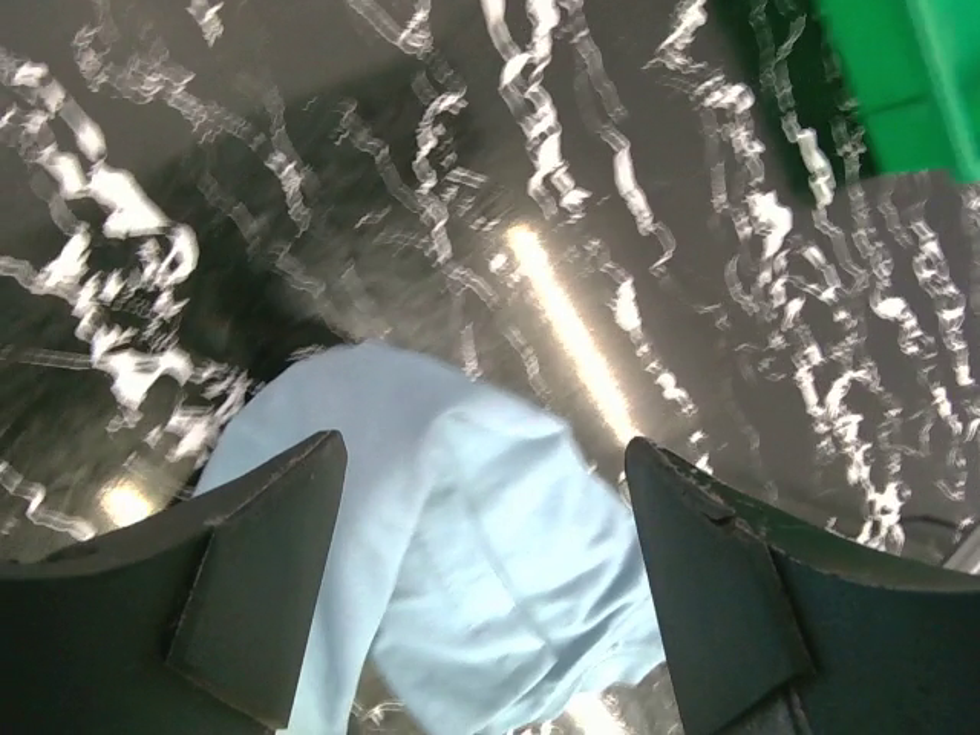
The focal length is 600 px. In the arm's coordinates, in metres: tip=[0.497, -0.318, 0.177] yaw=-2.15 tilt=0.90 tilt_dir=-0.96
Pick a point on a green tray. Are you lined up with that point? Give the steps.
Green tray: pixel (910, 52)
Where the gripper would land if lowered straight down: (414, 422)
Offset right in the image ~ 0.310 m
Offset up in the image ~ 0.199 m
Image right, in the arm's axes = (cos(yaw), sin(yaw)) = (cos(-2.15), sin(-2.15)) = (-0.547, -0.837)
Image up, in the arm's axes = (-sin(yaw), cos(yaw)) = (0.837, -0.547)
Move = offset right * image right + offset up * image up = 0.310 * (-0.547, -0.837) + 0.199 * (0.837, -0.547) = (-0.003, -0.368) m
Target = tip + move = (0.497, -0.318) + (-0.003, -0.368) = (0.494, -0.686) m
Distance to move = sqrt((-0.003)**2 + (-0.368)**2) = 0.368 m
Lined up (within 0.02 m)? 0.368 >= 0.02, so no
